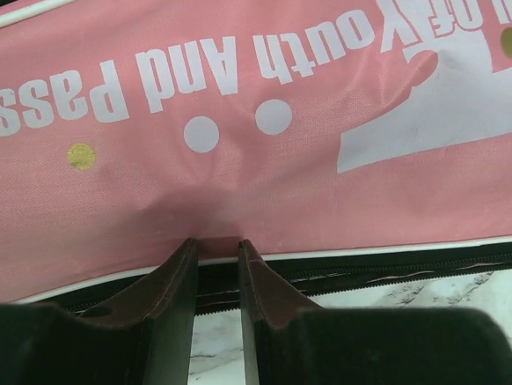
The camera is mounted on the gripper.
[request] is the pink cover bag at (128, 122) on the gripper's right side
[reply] No
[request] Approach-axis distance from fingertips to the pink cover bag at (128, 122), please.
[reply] I'd say 3.4 cm.
